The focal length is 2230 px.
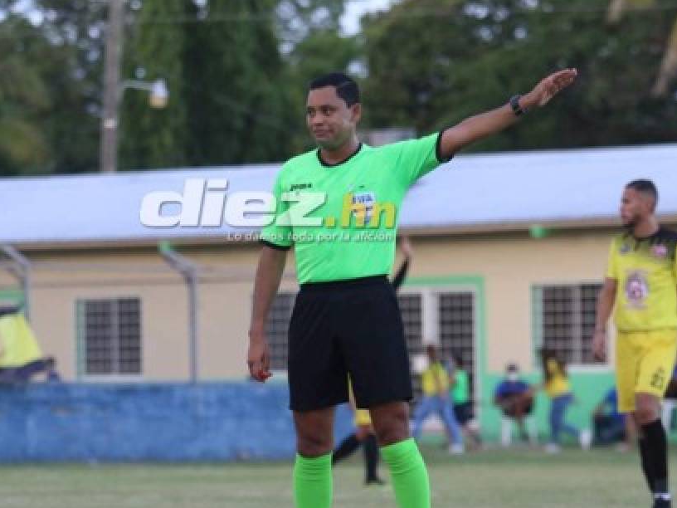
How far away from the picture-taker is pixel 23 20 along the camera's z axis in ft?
215

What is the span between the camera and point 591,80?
5406 cm

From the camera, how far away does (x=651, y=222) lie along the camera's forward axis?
14.3 m

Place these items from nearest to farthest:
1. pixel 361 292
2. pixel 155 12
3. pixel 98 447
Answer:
1. pixel 361 292
2. pixel 98 447
3. pixel 155 12

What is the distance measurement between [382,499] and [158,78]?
37.2m

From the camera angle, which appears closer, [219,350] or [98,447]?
[98,447]

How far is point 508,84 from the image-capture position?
5377 cm

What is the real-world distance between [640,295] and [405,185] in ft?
16.1

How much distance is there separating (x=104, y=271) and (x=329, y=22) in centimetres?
3235

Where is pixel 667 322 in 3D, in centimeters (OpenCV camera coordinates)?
(209, 43, 1416)

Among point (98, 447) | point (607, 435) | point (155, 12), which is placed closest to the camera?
point (98, 447)

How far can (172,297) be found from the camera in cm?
3638

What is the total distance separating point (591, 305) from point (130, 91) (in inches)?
874

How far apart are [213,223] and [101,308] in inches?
1009

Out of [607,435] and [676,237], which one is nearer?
[676,237]

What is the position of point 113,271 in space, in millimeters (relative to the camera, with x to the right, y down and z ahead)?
(-3088, 233, 30647)

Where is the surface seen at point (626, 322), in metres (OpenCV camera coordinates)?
(1.84, 0.44, 14.24)

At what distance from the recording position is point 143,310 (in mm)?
36451

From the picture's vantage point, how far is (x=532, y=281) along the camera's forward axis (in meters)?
34.4

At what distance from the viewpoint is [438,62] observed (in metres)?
56.4

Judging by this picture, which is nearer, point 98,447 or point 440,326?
point 98,447

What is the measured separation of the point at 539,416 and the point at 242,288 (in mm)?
5165

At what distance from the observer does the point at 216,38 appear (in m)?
56.1
